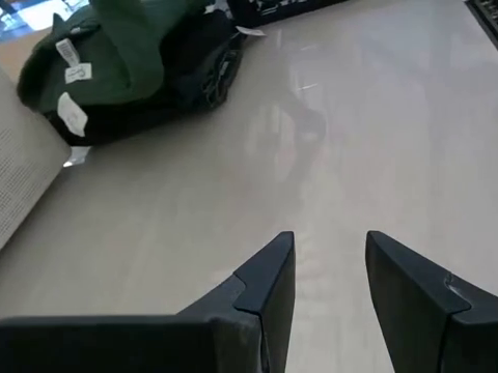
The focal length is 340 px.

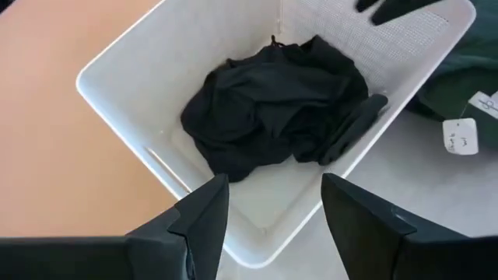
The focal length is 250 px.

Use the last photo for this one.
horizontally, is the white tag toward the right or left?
Right
